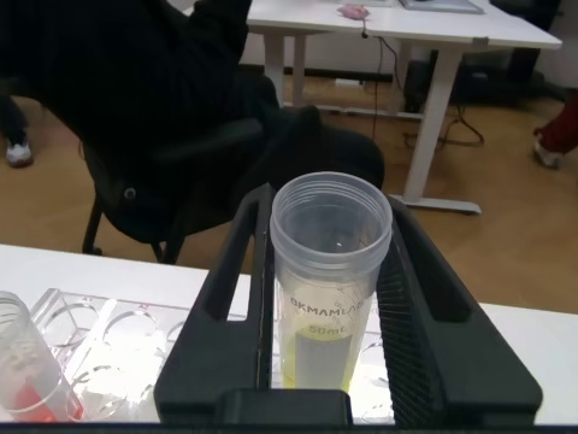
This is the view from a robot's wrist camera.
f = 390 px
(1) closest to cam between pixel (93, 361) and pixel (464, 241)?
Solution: pixel (93, 361)
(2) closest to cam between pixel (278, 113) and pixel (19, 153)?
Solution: pixel (278, 113)
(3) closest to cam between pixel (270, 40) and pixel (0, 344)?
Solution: pixel (0, 344)
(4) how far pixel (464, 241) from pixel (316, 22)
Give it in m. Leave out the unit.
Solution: 0.97
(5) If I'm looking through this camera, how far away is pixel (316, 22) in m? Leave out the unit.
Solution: 1.23
